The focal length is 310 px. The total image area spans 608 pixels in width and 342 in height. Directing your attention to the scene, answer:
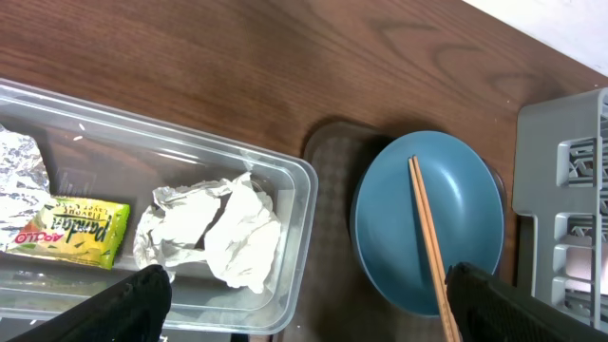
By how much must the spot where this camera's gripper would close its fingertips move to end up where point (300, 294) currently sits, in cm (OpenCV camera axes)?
(-0.5, 9.7, 23.4)

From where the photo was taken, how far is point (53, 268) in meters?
0.259

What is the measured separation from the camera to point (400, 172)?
38.1cm

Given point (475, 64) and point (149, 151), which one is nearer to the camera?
point (149, 151)

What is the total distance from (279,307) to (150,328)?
16.2cm

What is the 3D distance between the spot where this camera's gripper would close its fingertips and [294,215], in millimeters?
162

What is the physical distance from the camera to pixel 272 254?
0.265 metres

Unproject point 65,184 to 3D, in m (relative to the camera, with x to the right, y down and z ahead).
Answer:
(-0.213, 0.012, 0.270)

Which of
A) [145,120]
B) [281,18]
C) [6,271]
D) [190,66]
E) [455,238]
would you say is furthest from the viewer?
[455,238]

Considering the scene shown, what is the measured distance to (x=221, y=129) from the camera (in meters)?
0.323

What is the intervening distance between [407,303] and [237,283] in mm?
183

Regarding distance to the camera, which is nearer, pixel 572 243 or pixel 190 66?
pixel 190 66

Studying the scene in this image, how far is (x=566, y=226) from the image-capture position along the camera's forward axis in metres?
0.387

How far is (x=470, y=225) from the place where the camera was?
389 millimetres

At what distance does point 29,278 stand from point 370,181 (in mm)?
331

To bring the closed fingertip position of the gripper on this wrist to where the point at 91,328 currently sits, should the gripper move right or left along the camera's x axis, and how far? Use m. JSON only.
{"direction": "left", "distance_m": 0.043}

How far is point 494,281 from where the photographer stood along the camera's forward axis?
0.077m

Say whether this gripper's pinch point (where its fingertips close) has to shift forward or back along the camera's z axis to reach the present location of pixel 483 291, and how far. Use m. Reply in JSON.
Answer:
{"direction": "back", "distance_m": 0.017}

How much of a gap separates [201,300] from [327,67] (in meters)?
0.287

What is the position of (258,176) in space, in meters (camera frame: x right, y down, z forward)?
(-0.047, 0.005, 0.308)

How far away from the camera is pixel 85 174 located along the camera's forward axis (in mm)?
276

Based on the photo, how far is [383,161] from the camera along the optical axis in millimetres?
358

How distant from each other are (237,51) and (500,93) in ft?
1.281

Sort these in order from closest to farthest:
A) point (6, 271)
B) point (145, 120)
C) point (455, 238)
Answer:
1. point (145, 120)
2. point (6, 271)
3. point (455, 238)

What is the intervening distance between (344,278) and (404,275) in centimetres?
7.7

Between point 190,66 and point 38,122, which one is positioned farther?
point 190,66

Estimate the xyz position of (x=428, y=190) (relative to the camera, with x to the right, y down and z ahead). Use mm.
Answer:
(157, 24, 395)
